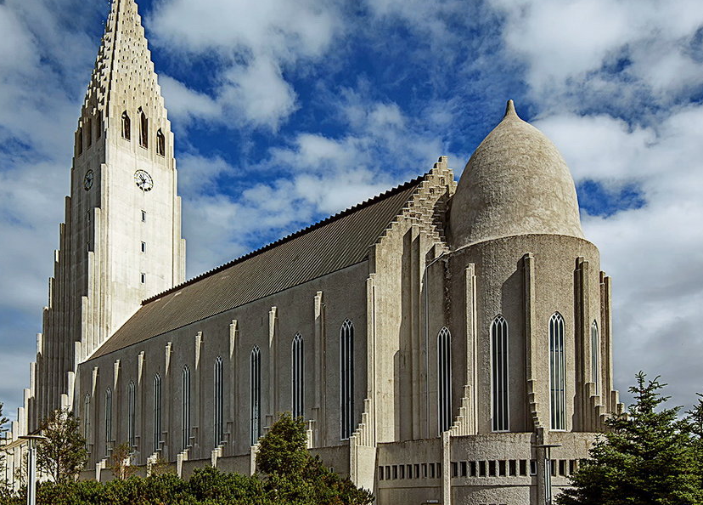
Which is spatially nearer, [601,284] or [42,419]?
[601,284]

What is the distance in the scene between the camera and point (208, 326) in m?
61.5

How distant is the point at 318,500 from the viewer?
36.7m

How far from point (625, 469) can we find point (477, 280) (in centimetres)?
1845

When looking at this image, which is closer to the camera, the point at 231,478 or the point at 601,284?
the point at 231,478

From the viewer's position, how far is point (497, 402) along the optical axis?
139 ft

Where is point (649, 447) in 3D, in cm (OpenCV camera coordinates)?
(815, 532, 2597)

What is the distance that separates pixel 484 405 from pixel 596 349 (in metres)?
5.77

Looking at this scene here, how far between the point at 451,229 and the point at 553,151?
21.0ft

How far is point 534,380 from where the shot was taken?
41241 mm

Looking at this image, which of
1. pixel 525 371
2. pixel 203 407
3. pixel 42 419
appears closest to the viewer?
pixel 525 371

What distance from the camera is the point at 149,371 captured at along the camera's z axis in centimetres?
6878

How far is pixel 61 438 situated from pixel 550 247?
120 feet

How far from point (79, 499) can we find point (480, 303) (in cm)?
1998

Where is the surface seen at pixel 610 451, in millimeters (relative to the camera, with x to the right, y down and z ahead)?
(7454, 5720, 27389)

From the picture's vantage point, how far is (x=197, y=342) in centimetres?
6160

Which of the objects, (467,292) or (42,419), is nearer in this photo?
(467,292)

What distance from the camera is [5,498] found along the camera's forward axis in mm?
39268

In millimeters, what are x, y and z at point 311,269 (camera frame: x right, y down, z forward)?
(-2275, 982, 52700)

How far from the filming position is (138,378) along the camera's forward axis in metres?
69.6

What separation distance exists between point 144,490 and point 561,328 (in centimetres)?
2005

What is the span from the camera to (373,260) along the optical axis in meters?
46.5

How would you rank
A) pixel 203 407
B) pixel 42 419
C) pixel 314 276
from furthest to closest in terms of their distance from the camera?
pixel 42 419 → pixel 203 407 → pixel 314 276
